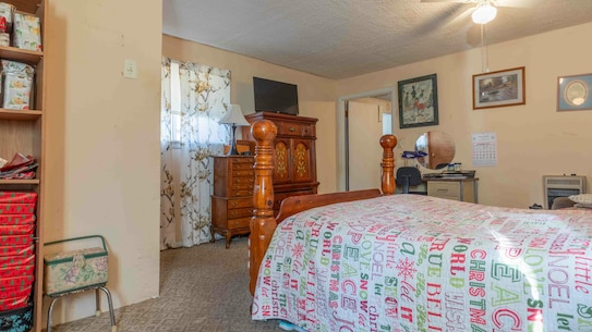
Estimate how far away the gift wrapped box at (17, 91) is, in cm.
152.3
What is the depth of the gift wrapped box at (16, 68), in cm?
154.2
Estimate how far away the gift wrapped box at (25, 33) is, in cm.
151.9
